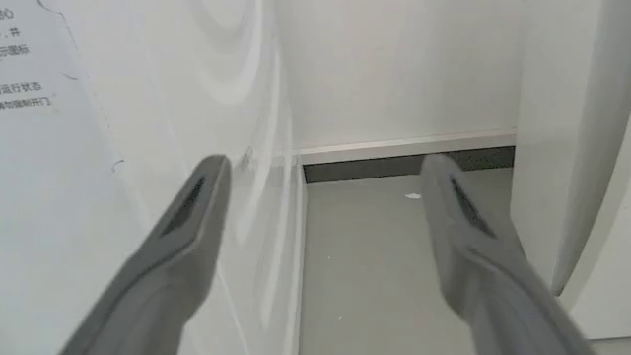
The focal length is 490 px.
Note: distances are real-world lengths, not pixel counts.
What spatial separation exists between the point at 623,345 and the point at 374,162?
16.47 inches

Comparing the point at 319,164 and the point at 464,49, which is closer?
the point at 464,49

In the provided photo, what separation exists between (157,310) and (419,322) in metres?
0.580

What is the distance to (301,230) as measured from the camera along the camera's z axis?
69.9 centimetres

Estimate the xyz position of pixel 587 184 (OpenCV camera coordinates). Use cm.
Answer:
(25.7, 0.7, 45.7)

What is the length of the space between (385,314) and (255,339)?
0.277 metres

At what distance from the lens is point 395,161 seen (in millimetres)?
807

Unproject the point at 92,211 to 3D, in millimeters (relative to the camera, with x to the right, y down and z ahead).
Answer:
(-97, 15, 212)

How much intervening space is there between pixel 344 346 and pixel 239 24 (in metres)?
0.396

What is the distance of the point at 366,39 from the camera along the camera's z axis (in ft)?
2.272

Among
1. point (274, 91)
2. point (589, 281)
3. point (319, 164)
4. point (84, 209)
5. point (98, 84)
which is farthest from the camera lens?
point (319, 164)

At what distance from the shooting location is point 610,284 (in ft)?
1.588

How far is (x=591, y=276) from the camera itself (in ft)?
1.569

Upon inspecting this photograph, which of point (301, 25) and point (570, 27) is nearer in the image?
point (570, 27)

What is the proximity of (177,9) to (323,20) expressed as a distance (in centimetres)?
43.3

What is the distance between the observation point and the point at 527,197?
0.589 meters

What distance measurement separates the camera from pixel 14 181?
0.203 m

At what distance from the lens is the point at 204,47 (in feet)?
1.041

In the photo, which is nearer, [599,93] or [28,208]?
[28,208]

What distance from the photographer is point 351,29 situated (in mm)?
684

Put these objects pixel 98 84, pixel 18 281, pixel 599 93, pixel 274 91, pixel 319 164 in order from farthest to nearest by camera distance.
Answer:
1. pixel 319 164
2. pixel 274 91
3. pixel 599 93
4. pixel 18 281
5. pixel 98 84

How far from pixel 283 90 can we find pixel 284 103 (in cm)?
2.7

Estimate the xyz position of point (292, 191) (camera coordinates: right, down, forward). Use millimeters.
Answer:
(-32, 19, 653)
